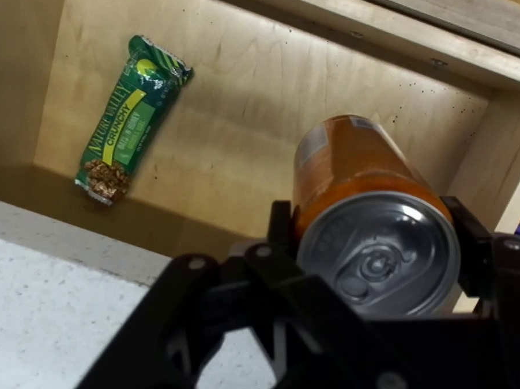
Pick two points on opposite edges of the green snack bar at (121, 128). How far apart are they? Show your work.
Real size ≈ 13.1 cm
Opposite edges: (86, 191), (165, 51)
Apparent size = √((165 - 86)² + (191 - 51)²) = 161 px
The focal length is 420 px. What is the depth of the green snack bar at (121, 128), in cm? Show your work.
Depth = focal length × real size / apparent size = 420 × 13.1 / 161 = 34.2 cm
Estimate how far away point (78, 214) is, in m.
0.360
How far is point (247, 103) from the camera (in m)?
0.344
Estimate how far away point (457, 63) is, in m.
0.266
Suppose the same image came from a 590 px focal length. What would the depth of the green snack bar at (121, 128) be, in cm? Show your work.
Depth = focal length × real size / apparent size = 590 × 13.1 / 161 = 48.0 cm
